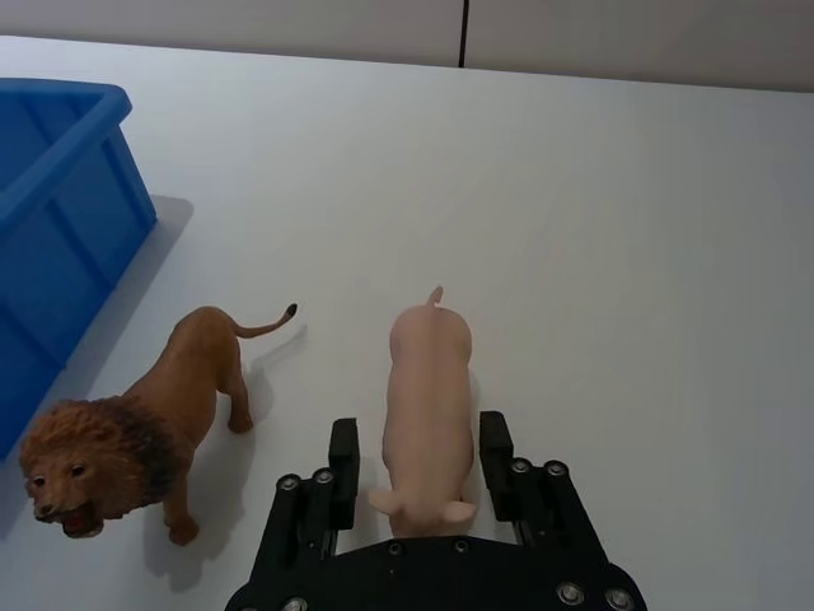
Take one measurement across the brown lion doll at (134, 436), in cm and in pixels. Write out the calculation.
True span ≈ 7.8 cm
Opposite edges: (83, 538), (201, 307)
Span in the image = √((201 − 83)² + (538 − 307)²) = 259 px
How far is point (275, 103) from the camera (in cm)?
37.3
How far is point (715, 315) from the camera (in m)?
0.235
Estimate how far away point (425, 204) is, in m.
0.292
